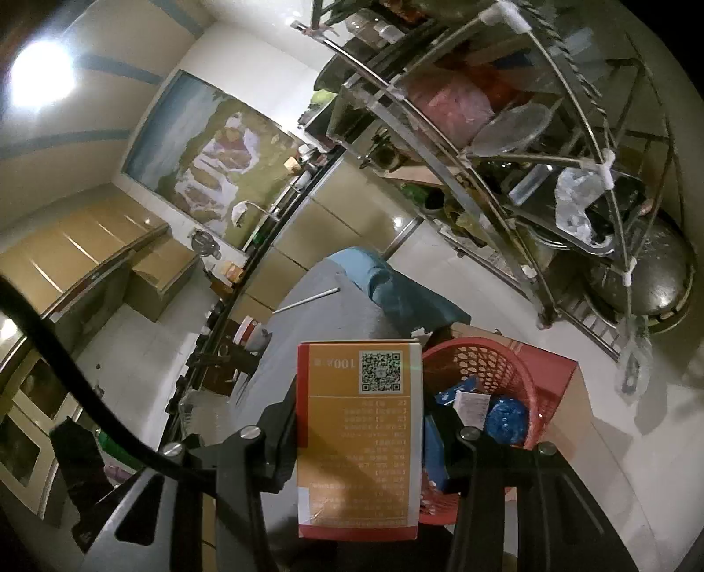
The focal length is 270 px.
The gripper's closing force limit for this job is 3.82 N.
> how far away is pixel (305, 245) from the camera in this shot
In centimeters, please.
178.0 centimetres
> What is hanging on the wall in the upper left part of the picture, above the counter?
It is a large picture showing pale figures against a green and blue background.
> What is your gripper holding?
An orange box with a QR code
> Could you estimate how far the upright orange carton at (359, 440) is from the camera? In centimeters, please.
9.0 centimetres
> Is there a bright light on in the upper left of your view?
Yes, there is.
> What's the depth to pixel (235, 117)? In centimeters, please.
168.1 centimetres
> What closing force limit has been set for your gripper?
3.82 N
